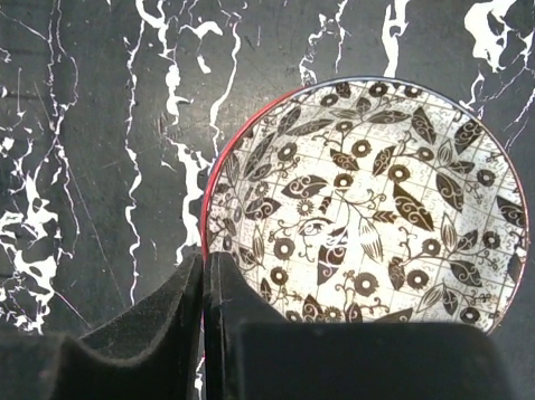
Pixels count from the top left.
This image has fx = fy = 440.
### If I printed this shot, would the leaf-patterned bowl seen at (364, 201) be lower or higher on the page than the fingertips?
higher

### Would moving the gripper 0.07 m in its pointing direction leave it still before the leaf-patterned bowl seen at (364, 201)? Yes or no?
no

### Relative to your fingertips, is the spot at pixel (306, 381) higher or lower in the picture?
lower

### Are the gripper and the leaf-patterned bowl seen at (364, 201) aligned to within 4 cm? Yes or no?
no

